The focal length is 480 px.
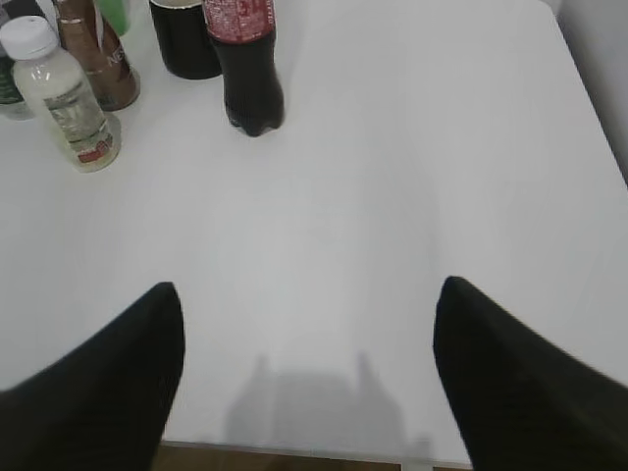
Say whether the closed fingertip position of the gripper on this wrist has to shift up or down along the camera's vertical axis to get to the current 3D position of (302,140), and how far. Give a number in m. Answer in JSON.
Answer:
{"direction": "up", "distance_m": 0.105}

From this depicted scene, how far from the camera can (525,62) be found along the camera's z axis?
1.814 ft

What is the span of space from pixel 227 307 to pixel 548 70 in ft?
1.43

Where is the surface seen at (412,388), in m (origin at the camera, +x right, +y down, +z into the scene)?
(0.067, 0.118, 0.335)

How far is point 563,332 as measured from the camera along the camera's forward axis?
1.156ft

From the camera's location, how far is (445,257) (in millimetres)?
398

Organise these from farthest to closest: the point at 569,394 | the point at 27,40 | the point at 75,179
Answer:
the point at 75,179
the point at 27,40
the point at 569,394

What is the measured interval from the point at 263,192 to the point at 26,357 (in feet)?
0.76

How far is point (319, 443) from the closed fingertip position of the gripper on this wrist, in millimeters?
231

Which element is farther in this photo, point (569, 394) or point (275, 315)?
point (275, 315)

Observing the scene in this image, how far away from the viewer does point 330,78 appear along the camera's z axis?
0.56 metres

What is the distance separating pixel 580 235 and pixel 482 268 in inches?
3.53

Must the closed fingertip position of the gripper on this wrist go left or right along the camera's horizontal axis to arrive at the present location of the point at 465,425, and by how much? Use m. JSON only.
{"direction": "right", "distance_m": 0.033}

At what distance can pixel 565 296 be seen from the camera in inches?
14.54

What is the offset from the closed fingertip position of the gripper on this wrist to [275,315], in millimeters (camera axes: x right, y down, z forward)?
(-31, 51, 255)

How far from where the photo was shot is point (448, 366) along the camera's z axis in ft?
0.36

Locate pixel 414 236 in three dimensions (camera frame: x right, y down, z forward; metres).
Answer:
(0.084, 0.017, 0.413)

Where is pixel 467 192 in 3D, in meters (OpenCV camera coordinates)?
(0.138, -0.023, 0.440)

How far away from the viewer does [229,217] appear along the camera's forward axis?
44.2 cm

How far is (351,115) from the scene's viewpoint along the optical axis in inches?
20.43

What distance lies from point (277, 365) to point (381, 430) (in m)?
0.08

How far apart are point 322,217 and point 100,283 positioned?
196mm

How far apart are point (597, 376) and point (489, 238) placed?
0.35 metres

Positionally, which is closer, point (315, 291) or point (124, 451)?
point (124, 451)

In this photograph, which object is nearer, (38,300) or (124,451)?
(124,451)

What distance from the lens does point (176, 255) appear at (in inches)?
16.49

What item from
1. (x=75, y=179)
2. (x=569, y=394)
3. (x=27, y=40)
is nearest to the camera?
(x=569, y=394)
